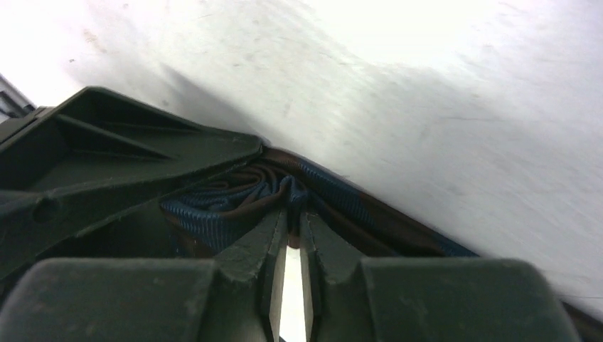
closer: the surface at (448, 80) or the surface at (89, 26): the surface at (448, 80)
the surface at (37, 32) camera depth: 237 mm
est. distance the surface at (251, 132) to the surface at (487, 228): 103 mm
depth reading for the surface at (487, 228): 100 mm
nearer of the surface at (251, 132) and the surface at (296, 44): the surface at (296, 44)
